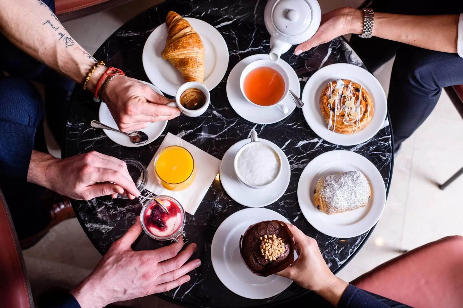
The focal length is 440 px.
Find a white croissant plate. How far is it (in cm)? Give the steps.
Pixel: (170, 72)
Edge pixels: (143, 65), (228, 50)
Size in the image = sqrt((228 - 143)^2 + (65 - 50)^2) = 86 px
Physical size: about 17.7 cm
Distance from the camera = focal length * physical size / size in the image = 440 * 17.7 / 86 = 90.6 cm
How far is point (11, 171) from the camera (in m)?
0.833
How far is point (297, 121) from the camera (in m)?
0.907
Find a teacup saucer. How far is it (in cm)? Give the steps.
Pixel: (253, 109)
Edge pixels: (227, 86), (295, 105)
Size in the image = sqrt((295 - 227)^2 + (105 - 86)^2) = 71 px
Physical size: about 14.6 cm
Distance from the camera = focal length * physical size / size in the image = 440 * 14.6 / 71 = 90.5 cm
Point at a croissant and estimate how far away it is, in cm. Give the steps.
Pixel: (184, 48)
Edge pixels: (170, 11), (197, 82)
Size in the image = sqrt((197 - 170)^2 + (82 - 11)^2) = 76 px
Physical size: about 15.0 cm
Distance from the camera = focal length * physical size / size in the image = 440 * 15.0 / 76 = 86.8 cm
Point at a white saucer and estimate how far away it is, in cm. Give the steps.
Pixel: (234, 262)
Edge pixels: (233, 213), (253, 298)
Size in the image = sqrt((253 - 233)^2 + (298 - 213)^2) = 87 px
Physical size: about 16.6 cm
Distance from the camera = focal length * physical size / size in the image = 440 * 16.6 / 87 = 84.0 cm
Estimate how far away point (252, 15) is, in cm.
94.8
